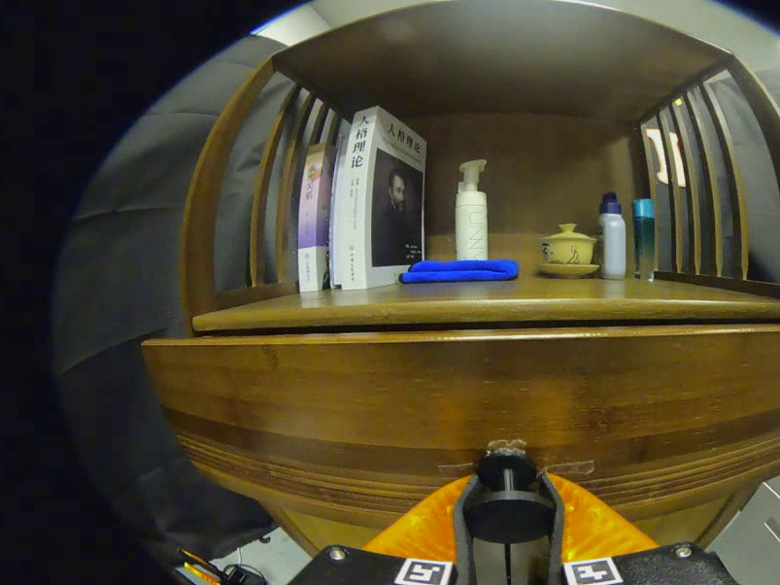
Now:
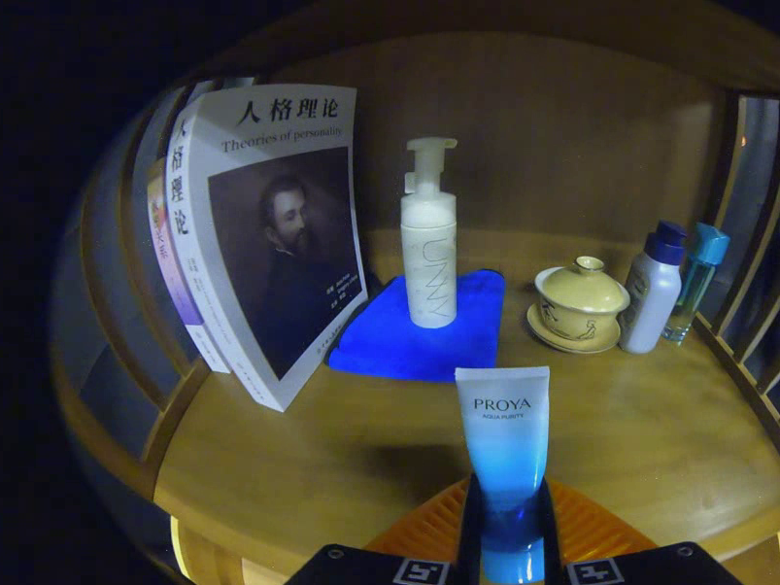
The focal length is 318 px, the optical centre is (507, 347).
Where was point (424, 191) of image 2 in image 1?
[469, 188]
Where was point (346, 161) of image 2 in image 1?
[422, 180]
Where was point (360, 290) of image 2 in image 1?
[421, 257]
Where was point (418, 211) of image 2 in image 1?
[466, 196]
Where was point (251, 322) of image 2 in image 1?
[370, 222]
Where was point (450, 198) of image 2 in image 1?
[483, 194]
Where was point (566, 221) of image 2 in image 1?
[553, 224]
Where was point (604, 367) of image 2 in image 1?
[594, 284]
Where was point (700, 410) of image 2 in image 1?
[668, 285]
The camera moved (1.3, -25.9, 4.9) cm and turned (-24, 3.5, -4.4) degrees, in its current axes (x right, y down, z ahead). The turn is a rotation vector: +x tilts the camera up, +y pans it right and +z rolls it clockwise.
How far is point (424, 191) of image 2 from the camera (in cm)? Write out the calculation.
Match in image 1: (469, 188)
Lens distortion: too large to triangulate
Depth by eye ≈ 19.6 cm
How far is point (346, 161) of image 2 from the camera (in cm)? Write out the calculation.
Match in image 1: (422, 180)
Lens distortion: too large to triangulate
Depth by eye ≈ 19.7 cm
